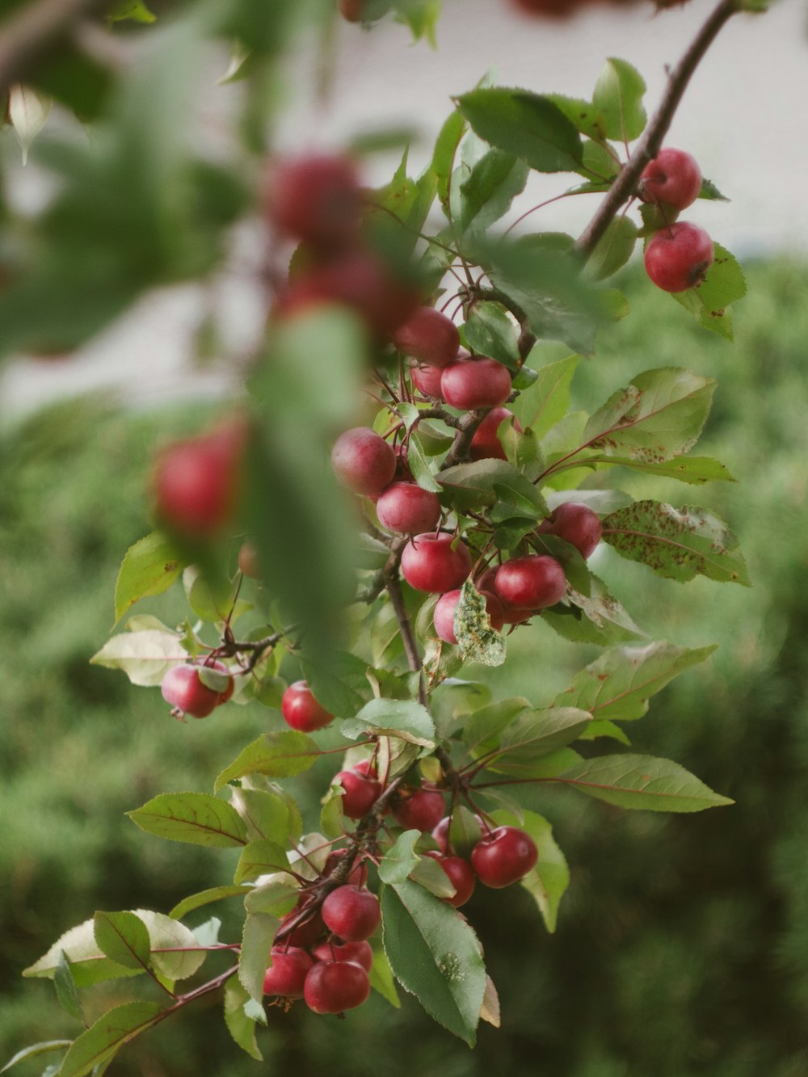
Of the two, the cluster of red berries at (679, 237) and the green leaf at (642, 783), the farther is the green leaf.
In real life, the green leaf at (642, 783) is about 6.3 cm long.
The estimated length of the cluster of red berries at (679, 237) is 4.3 cm.
